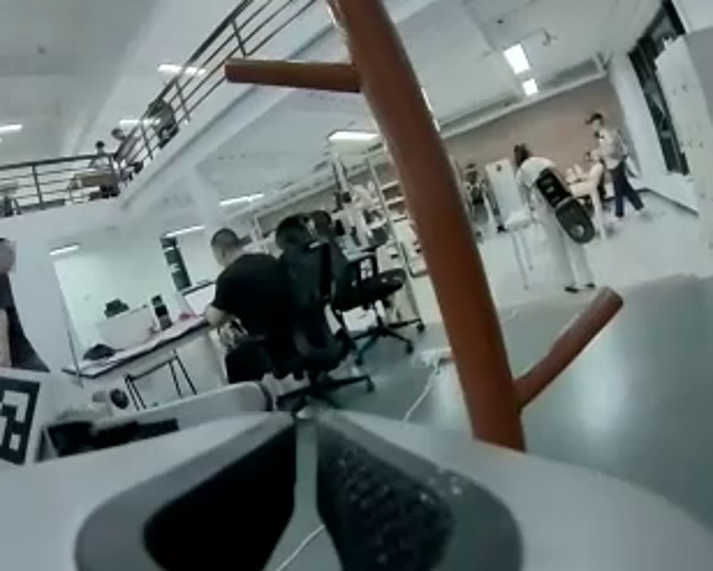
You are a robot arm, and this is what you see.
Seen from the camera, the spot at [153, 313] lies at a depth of 2.3 meters.
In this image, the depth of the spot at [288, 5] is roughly 3.0 meters.
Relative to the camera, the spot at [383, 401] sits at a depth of 2.3 meters.
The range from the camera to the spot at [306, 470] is 1.8 meters.
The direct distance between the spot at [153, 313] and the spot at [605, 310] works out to 2.6 meters.
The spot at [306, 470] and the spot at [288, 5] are 4.2 meters apart.
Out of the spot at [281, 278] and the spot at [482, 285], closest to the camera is the spot at [482, 285].
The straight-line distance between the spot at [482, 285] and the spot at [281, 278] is 1.8 meters.
